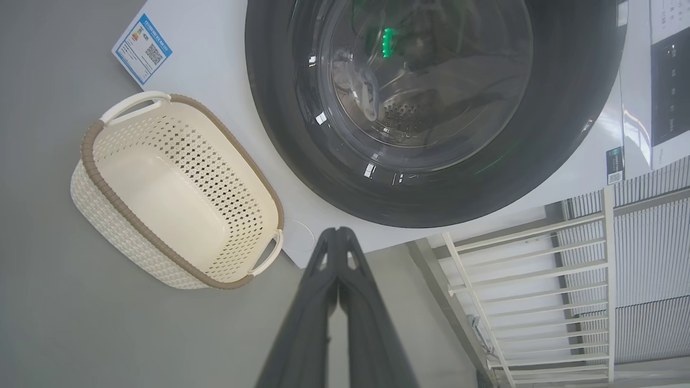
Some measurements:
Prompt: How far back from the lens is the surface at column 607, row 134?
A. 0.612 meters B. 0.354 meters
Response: B

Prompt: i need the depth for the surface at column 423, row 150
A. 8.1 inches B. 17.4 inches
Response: B

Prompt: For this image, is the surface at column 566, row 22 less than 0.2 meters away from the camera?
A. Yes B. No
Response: B

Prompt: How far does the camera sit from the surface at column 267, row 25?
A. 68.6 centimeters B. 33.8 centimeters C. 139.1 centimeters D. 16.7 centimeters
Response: B

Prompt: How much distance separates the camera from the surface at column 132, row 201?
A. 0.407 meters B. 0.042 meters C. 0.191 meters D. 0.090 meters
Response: A

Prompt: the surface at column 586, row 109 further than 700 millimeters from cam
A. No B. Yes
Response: A

